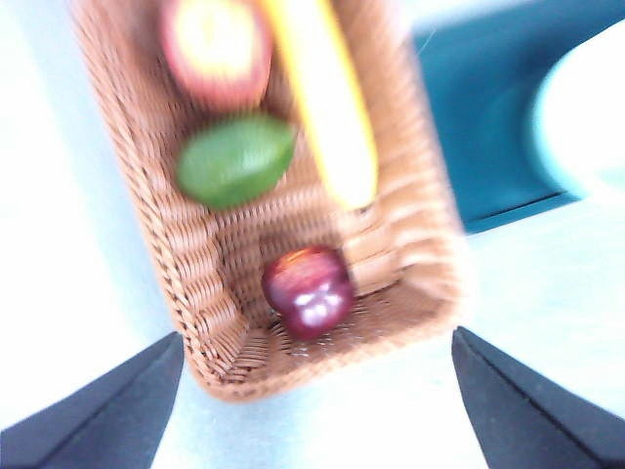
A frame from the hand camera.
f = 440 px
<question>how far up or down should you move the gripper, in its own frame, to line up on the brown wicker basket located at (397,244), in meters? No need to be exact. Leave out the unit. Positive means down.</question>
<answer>0.05</answer>
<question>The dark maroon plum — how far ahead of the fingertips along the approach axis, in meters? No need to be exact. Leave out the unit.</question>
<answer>0.16</answer>
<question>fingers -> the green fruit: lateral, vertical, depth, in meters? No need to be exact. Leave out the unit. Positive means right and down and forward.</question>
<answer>(-0.06, -0.01, 0.19)</answer>
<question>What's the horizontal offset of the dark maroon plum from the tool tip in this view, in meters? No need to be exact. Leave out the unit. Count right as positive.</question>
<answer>-0.01</answer>
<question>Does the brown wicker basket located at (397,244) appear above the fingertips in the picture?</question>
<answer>yes</answer>
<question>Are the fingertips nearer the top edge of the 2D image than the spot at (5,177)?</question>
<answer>no</answer>
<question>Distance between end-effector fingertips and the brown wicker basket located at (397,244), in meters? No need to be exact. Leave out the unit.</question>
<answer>0.22</answer>
